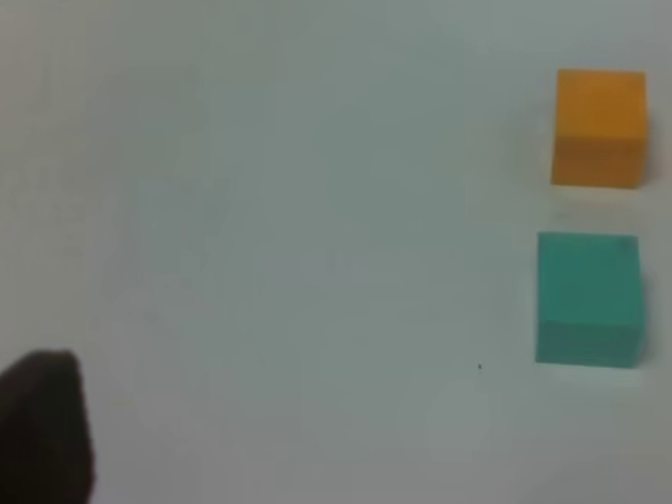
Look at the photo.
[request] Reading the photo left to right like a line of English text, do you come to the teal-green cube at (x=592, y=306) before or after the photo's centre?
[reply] After.
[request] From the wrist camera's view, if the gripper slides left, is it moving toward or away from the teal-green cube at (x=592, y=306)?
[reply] Away from.
